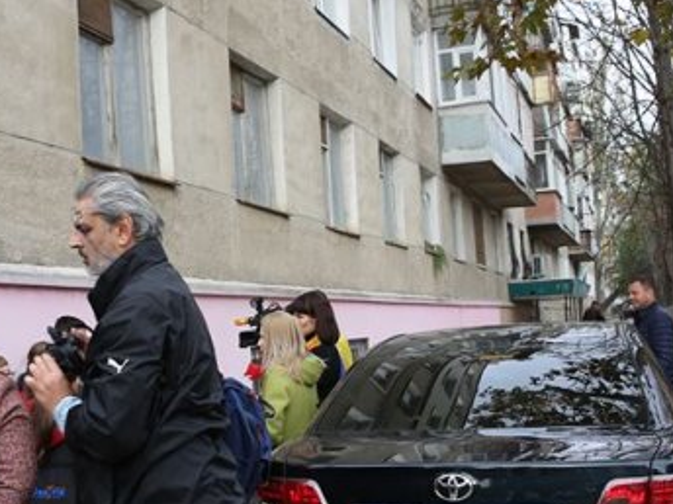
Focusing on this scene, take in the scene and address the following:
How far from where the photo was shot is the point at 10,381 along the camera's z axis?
105 inches

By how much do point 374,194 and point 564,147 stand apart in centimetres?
3422

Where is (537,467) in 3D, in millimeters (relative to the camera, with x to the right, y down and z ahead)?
(639, 697, 3301)

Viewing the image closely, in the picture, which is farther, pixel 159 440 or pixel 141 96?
pixel 141 96

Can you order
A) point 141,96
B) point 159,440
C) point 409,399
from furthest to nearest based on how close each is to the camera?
point 141,96
point 409,399
point 159,440

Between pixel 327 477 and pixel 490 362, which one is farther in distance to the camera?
pixel 490 362

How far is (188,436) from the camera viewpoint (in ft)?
8.33

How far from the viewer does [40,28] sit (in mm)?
6910

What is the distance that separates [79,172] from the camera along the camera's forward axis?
721 centimetres

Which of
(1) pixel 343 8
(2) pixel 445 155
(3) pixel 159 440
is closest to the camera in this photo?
(3) pixel 159 440

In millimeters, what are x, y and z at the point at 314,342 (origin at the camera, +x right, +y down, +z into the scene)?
(-130, 514, 5698)

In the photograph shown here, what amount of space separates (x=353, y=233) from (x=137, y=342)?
452 inches

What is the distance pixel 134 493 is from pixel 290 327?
256cm

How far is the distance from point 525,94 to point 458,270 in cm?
1167

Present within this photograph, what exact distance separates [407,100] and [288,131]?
19.7ft

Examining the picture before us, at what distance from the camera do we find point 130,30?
347 inches

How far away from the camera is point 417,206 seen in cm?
1761

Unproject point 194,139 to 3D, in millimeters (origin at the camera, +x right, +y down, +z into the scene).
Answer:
(-1313, -1036, 9313)

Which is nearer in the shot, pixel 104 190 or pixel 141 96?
pixel 104 190

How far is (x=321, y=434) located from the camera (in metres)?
4.04

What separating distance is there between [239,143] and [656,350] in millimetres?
4860

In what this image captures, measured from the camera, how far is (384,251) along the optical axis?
15.4 metres

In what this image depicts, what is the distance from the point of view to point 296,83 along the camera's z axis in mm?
12313
